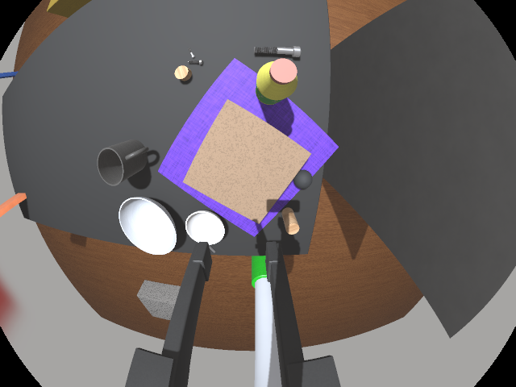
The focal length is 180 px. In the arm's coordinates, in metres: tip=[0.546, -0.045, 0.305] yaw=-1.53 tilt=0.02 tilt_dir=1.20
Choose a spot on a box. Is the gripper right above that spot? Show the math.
Box: at (245, 163)
Going straight down, the gripper lands at: (247, 163)
Offset right in the image ≈ -0.004 m
Offset up in the image ≈ 0.000 m
Image right, in the arm's axes = (cos(yaw), sin(yaw)) = (cos(-1.53), sin(-1.53)) = (0.041, -0.999)
Image up, in the arm's axes = (-sin(yaw), cos(yaw)) = (0.999, 0.041)
Move = offset right · image right + offset up · image up = -0.004 · (0.041, -0.999) + 0.000 · (0.999, 0.041) = (0.000, 0.004) m
New position = tip + move = (0.546, -0.045) + (0.000, 0.004) = (0.546, -0.041) m
Distance to move = √(0.000² + 0.004²) = 0.004 m
Lined up (within 0.02 m)? 0.004 < 0.02, so yes
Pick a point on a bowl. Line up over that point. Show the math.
Bowl: at (205, 226)
Going straight down, the gripper lands at: (247, 163)
Offset right in the image ≈ -0.117 m
Offset up in the image ≈ -0.180 m
Image right, in the arm's axes = (cos(yaw), sin(yaw)) = (cos(-1.53), sin(-1.53)) = (0.041, -0.999)
Image up, in the arm's axes = (-sin(yaw), cos(yaw)) = (0.999, 0.041)
Move = offset right · image right + offset up · image up = -0.117 · (0.041, -0.999) + (-0.180) · (0.999, 0.041) = (-0.185, 0.110) m
New position = tip + move = (0.546, -0.045) + (-0.185, 0.110) = (0.361, 0.065) m
Distance to move = √((-0.185)² + 0.110²) = 0.215 m
Lined up already (within 0.02 m)? 0.215 ≥ 0.02, so no
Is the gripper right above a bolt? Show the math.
Bolt: at (280, 50)
Going straight down, the gripper lands at: (247, 163)
Offset right in the image ≈ 0.065 m
Offset up in the image ≈ 0.234 m
Image right, in the arm's axes = (cos(yaw), sin(yaw)) = (cos(-1.53), sin(-1.53)) = (0.041, -0.999)
Image up, in the arm's axes = (-sin(yaw), cos(yaw)) = (0.999, 0.041)
Move = offset right · image right + offset up · image up = 0.065 · (0.041, -0.999) + 0.234 · (0.999, 0.041) = (0.236, -0.055) m
New position = tip + move = (0.546, -0.045) + (0.236, -0.055) = (0.782, -0.100) m
Distance to move = √(0.236² + (-0.055)²) = 0.242 m
Lined up (within 0.02 m)? 0.242 ≥ 0.02, so no
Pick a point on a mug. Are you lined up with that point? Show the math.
Mug: at (114, 164)
Going straight down, the gripper lands at: (247, 163)
Offset right in the image ≈ -0.330 m
Offset up in the image ≈ 0.012 m
Image right, in the arm's axes = (cos(yaw), sin(yaw)) = (cos(-1.53), sin(-1.53)) = (0.041, -0.999)
Image up, in the arm's axes = (-sin(yaw), cos(yaw)) = (0.999, 0.041)
Move = offset right · image right + offset up · image up = -0.330 · (0.041, -0.999) + 0.012 · (0.999, 0.041) = (-0.002, 0.330) m
New position = tip + move = (0.546, -0.045) + (-0.002, 0.330) = (0.544, 0.285) m
Distance to move = √((-0.002)² + 0.330²) = 0.330 m
Lined up (within 0.02 m)? 0.330 ≥ 0.02, so no
